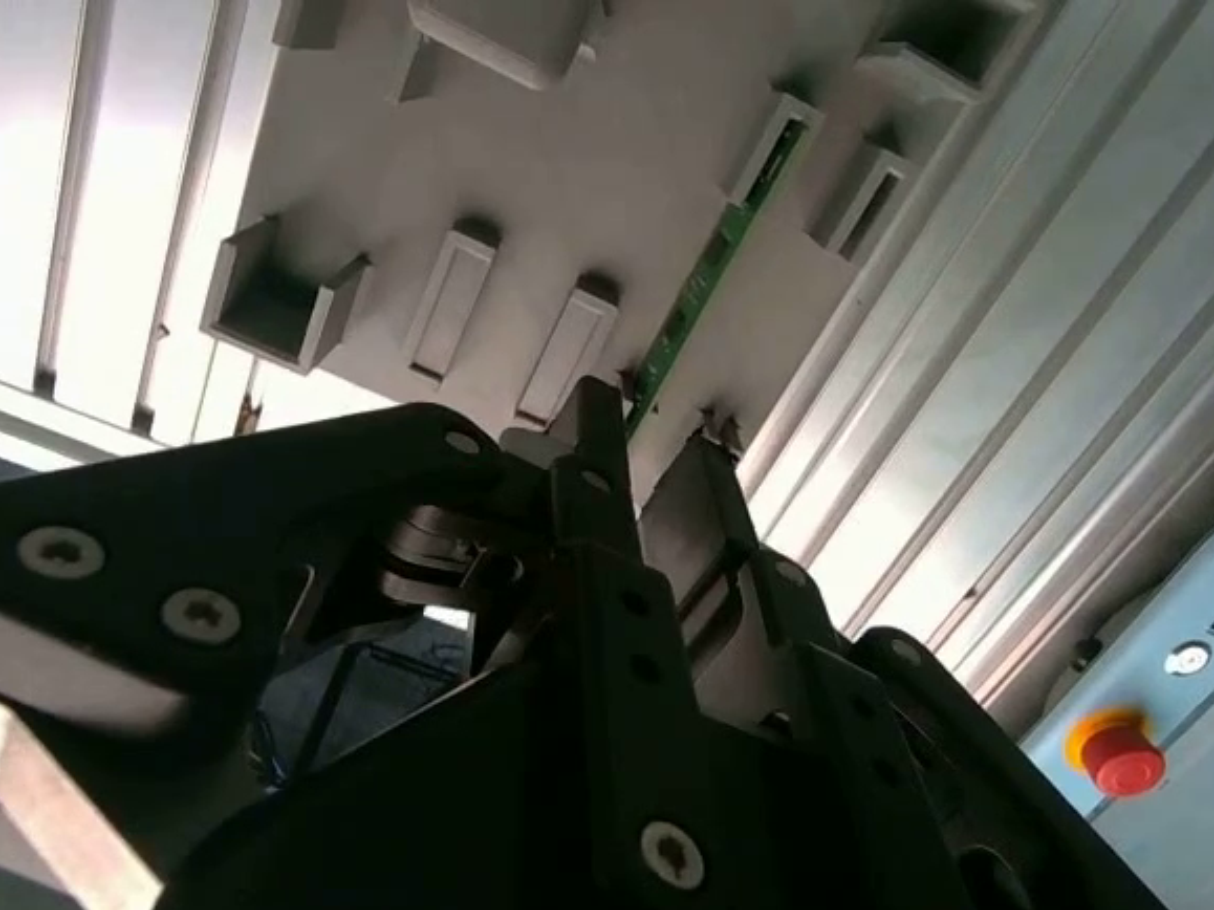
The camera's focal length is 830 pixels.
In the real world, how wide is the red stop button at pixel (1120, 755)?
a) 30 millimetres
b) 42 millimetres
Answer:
a) 30 millimetres
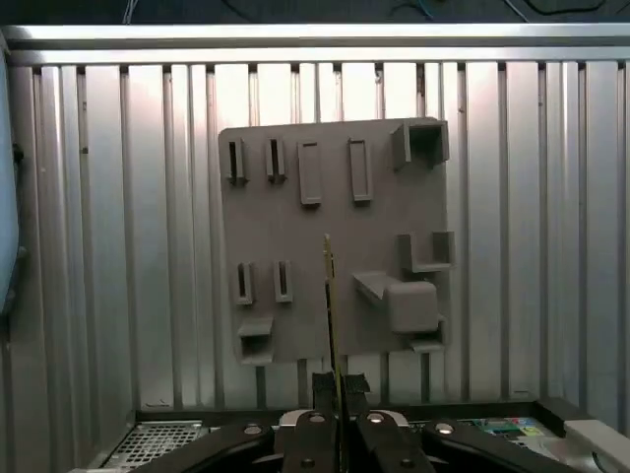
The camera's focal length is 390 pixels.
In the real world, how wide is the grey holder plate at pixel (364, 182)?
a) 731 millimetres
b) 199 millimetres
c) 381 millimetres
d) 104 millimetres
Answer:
b) 199 millimetres
